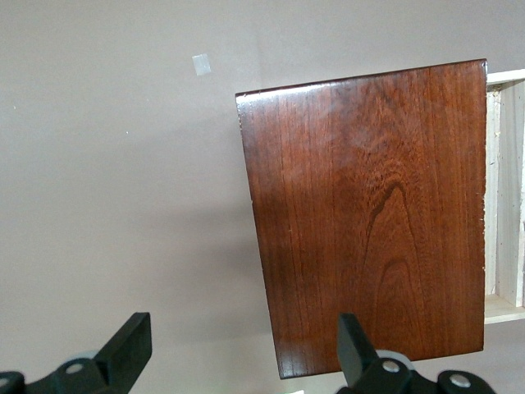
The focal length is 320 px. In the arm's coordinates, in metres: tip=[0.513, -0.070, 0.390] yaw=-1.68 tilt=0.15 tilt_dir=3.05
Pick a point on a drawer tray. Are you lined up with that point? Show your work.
Drawer tray: pixel (504, 189)
Where the gripper would land: (254, 216)
Gap right in the picture ~ 0.334 m
Gap up in the picture ~ 0.006 m
Picture right, in the arm's axes = (cos(yaw), sin(yaw)) = (cos(-1.68), sin(-1.68)) = (-0.109, -0.994)
Picture up, in the arm's axes = (-sin(yaw), cos(yaw)) = (0.994, -0.109)
Move = gap right * picture right + gap up * picture up = 0.334 * (-0.109, -0.994) + 0.006 * (0.994, -0.109) = (-0.030, -0.333) m
Target = tip + move = (0.513, -0.070) + (-0.030, -0.333) = (0.483, -0.403) m
Length of the move = sqrt((-0.030)**2 + (-0.333)**2) = 0.334 m
Lined up (within 0.02 m)? 0.334 >= 0.02, so no
